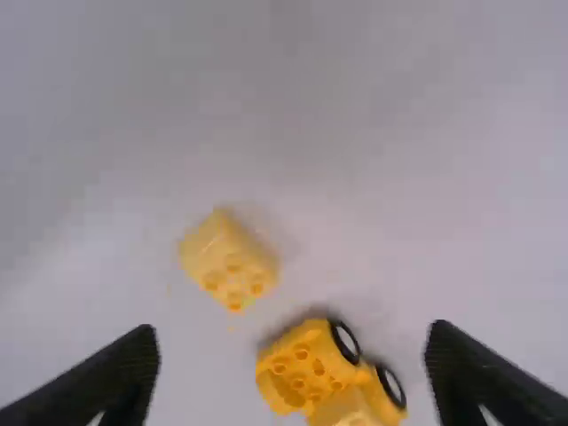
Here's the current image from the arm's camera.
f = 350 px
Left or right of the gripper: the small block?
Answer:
It's left for the small block.
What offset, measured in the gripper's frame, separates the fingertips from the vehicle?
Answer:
Should be 8mm to the right, 85mm down and 63mm forward.
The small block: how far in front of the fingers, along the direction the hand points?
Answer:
The small block is 70mm ahead.
